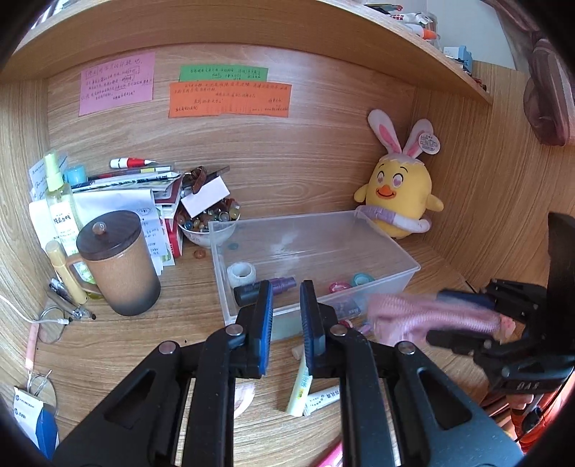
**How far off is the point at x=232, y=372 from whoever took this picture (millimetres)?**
I'd estimate 63 mm.

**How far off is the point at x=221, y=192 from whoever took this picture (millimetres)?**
I'd estimate 325 mm.

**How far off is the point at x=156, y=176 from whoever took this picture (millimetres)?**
I'd estimate 248 mm.

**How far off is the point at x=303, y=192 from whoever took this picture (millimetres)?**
I'd estimate 465 mm.

